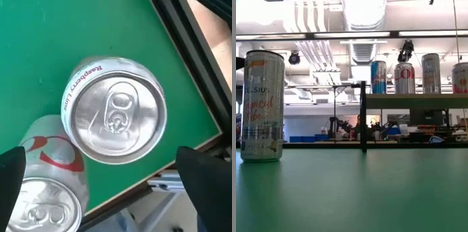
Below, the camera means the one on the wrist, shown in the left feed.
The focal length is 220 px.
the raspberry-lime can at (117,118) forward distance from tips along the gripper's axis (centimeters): 3
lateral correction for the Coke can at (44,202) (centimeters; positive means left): 4
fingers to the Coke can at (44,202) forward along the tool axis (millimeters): 17
